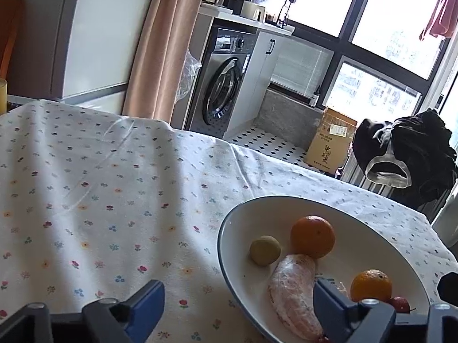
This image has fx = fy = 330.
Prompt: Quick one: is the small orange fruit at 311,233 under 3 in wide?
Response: Yes

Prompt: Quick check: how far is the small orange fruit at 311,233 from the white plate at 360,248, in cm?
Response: 7.1 cm

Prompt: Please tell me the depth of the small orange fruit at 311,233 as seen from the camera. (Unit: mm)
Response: 302 mm

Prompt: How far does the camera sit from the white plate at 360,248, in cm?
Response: 33.2 cm

